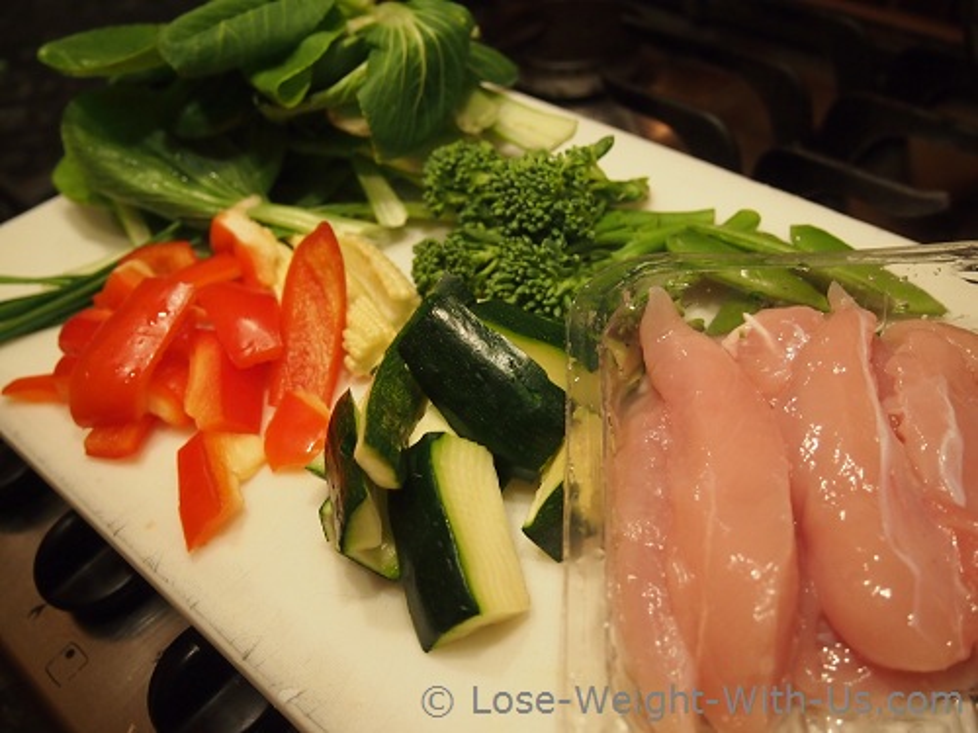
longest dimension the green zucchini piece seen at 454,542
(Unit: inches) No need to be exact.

3

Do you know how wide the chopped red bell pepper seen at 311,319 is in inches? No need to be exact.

1

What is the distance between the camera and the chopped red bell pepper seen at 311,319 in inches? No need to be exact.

21

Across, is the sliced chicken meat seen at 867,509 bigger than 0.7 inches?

Yes.

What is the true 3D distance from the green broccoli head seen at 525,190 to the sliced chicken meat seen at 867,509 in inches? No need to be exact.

8

